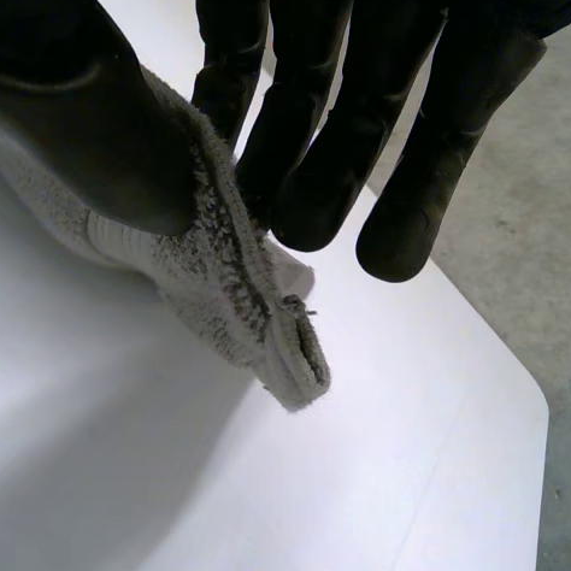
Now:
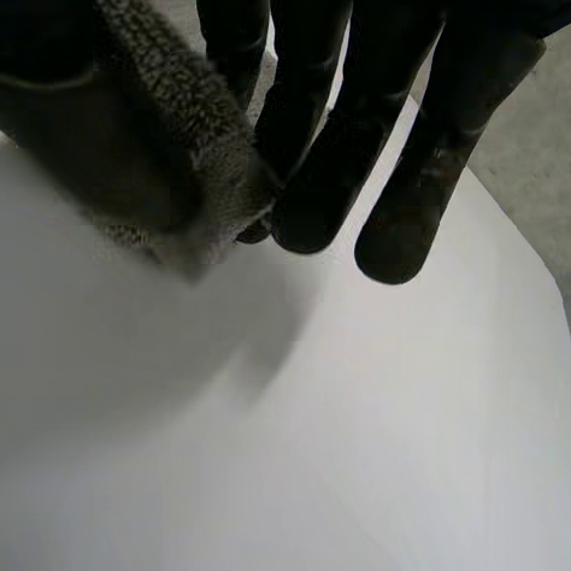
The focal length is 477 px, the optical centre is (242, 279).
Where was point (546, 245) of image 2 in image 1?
[537, 365]
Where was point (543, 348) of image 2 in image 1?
[500, 464]
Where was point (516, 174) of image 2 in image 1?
[506, 306]
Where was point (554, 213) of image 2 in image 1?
[541, 340]
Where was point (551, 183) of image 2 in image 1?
[535, 316]
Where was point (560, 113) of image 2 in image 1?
[537, 262]
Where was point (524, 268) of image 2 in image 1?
[505, 390]
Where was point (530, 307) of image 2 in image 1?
[497, 428]
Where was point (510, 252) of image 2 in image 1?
[491, 377]
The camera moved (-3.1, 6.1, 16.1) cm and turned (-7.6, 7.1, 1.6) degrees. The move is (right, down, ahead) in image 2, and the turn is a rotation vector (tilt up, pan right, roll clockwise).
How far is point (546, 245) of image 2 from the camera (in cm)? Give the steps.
Match in image 1: (537, 365)
Lens distortion: small
Corrected for the turn = (537, 365) rotated by (7.6, -7.1, -1.6) degrees = (459, 291)
Disparity in x = 459 - 546 = -87 px
Pixels from centre = 459 - 242 = 217 px
Depth = (focal length · move right - pixels from centre · move ahead) / disparity = (477 · (-3.1) - 217 · 16.1) / (-87) = (-1478.7 - 3493.7) / (-87) = -4972.4 / (-87) = 57.2 cm
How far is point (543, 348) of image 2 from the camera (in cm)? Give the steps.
Match in image 1: (500, 464)
Lens distortion: small
Corrected for the turn = (500, 464) rotated by (7.6, -7.1, -1.6) degrees = (424, 381)
Disparity in x = 424 - 543 = -119 px
Pixels from centre = 424 - 242 = 182 px
Depth = (focal length · move right - pixels from centre · move ahead) / disparity = (477 · (-3.1) - 182 · 16.1) / (-119) = (-1478.7 - 2930.2) / (-119) = -4408.9 / (-119) = 37.0 cm
